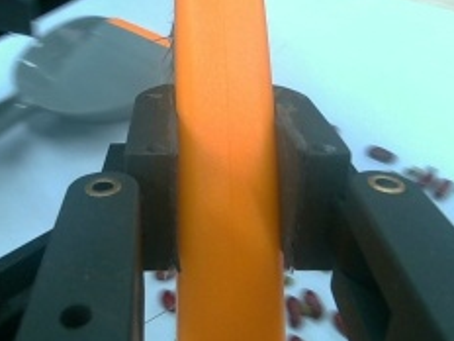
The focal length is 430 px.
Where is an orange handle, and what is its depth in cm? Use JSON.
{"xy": [229, 312], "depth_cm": 7.8}
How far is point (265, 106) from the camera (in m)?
0.091
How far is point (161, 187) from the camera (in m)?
0.078
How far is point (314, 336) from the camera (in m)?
0.208
